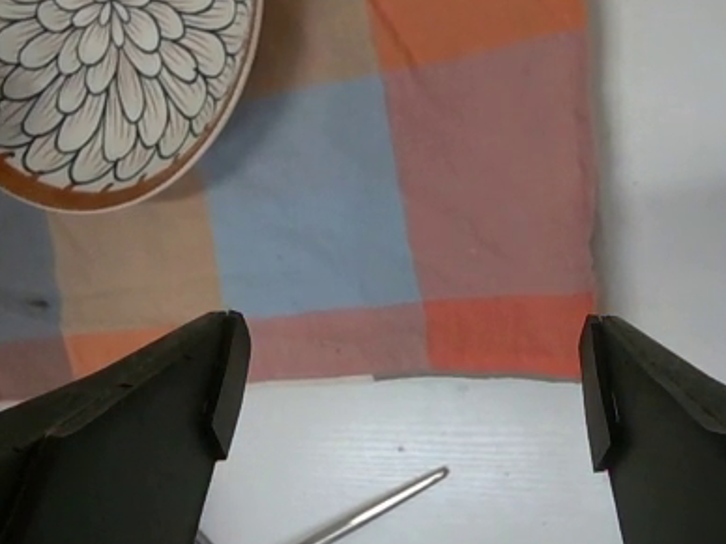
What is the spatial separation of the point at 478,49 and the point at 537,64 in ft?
0.09

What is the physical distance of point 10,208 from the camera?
42.0 centimetres

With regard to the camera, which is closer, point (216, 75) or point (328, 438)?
point (216, 75)

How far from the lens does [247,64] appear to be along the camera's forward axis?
31.2 cm

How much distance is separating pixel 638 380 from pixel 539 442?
0.23 metres

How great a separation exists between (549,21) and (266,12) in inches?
5.15

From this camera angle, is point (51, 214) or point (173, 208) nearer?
point (173, 208)

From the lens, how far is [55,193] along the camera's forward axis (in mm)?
371

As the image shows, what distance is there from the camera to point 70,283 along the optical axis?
0.41m

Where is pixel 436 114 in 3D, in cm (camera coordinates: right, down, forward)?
(3.2, -6.8, 31.4)

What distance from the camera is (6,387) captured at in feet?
1.45

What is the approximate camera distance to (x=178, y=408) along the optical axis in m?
0.12

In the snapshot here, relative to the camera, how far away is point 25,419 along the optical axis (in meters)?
0.10

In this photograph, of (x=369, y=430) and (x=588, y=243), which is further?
(x=369, y=430)

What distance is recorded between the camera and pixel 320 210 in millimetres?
345

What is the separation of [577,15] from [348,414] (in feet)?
0.70

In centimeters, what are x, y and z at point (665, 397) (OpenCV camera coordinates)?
(4.2, 1.8, 10.0)
